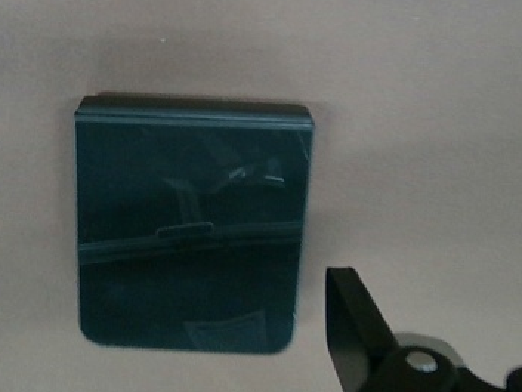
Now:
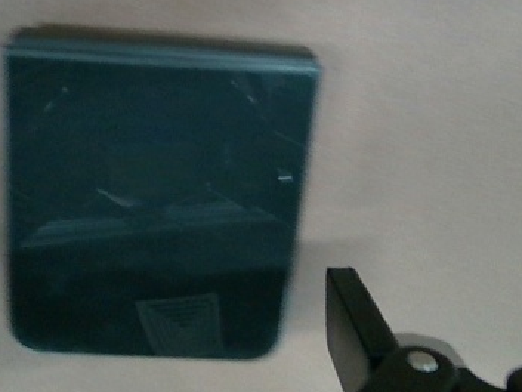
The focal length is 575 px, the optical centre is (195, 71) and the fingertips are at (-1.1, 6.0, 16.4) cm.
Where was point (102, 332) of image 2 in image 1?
[153, 331]
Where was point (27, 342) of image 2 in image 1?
[91, 337]
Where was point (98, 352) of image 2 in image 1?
[149, 347]
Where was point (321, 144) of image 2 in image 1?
[320, 162]
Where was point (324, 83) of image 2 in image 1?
[319, 133]
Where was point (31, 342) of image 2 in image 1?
[94, 337]
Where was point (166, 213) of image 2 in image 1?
[200, 236]
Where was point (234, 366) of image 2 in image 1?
[259, 358]
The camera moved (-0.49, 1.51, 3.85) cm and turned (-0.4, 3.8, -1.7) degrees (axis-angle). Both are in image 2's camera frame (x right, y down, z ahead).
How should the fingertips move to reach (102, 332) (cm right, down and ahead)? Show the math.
In image 1: (153, 331)
Lens distortion: small
With the camera's turn undone = (153, 331) rotated by (0.4, -3.8, 1.7) degrees = (107, 326)
Disparity in y = 326 - 332 = -6 px, too small to triangulate
Estimated depth ~ 14.5 cm
Right of the camera = (x - centre x) * depth / focal length = (102 - 195) * 14.5 / 575 = -2.3 cm
Down from the camera = (y - centre y) * depth / focal length = (332 - 71) * 14.5 / 575 = 6.6 cm
From the fingertips = (right, down, depth) - fingertips = (-2.3, 6.6, 14.5) - (-1.1, 6.0, 16.4) = (-1.2, 0.6, -1.9) cm
Would closing now pinch that exact spot? yes
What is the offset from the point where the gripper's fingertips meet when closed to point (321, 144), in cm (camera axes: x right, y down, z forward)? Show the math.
In image 1: (320, 162)
Lens distortion: small
With the camera's turn undone = (320, 162) rotated by (0.4, -3.8, 1.7) degrees = (278, 160)
Disparity in x = 278 - 321 = -43 px
Pixels from centre = 278 - 195 = 83 px
Depth = (focal length * move right - pixels from centre * move ahead) / disparity = (575 * (-0.49) - 83 * 3.85) / (-43) = (-281.75 - 319.55) / (-43) = -601.3 / (-43) = 14.0 cm
Right of the camera = (x - centre x) * depth / focal length = (321 - 195) * 14.0 / 575 = 3.1 cm
Down from the camera = (y - centre y) * depth / focal length = (144 - 71) * 14.0 / 575 = 1.8 cm
From the fingertips = (right, down, depth) - fingertips = (3.1, 1.8, 14.0) - (-1.1, 6.0, 16.4) = (4.2, -4.2, -2.4) cm
Would closing now pinch that exact spot? no
